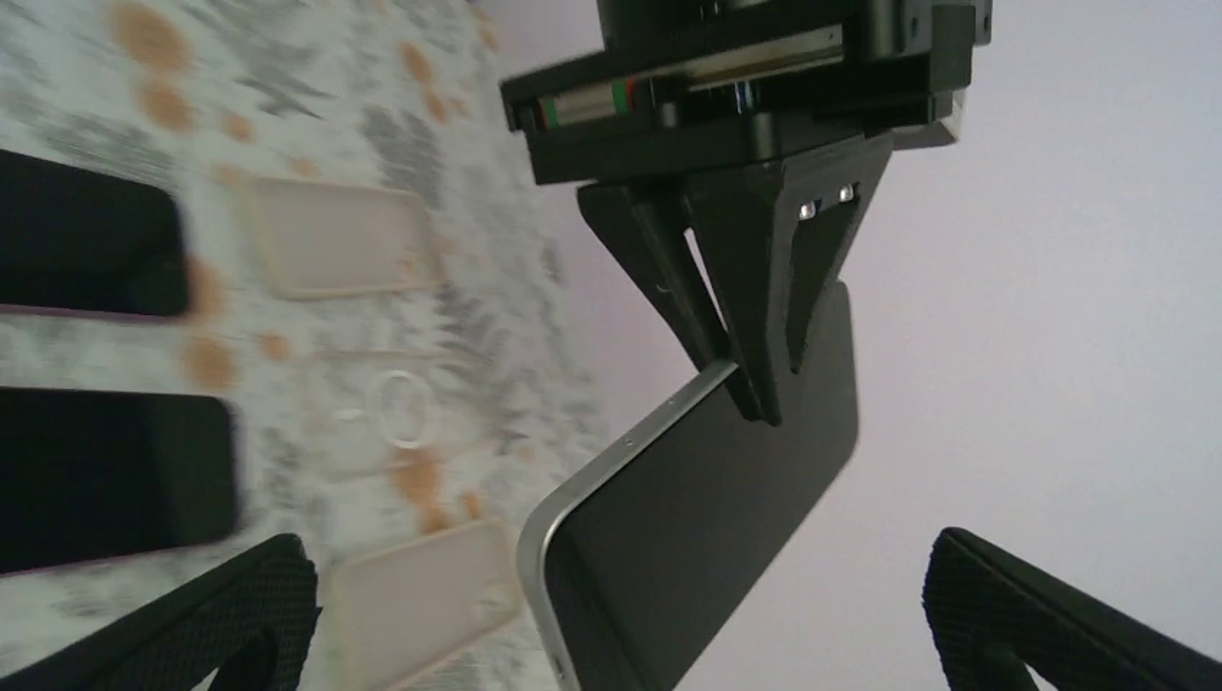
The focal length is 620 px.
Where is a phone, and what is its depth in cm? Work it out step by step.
Position in the image: (116, 467)
Endpoints: (118, 393), (118, 556)
Span in pixels = 556 - 393 = 163 px
Physical span ≈ 7.0 cm
Depth = focal length * physical span / span in pixels = 620 * 7.0 / 163 = 26.6 cm
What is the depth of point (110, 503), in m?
0.26
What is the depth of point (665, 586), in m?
0.15
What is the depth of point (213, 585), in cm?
7.5
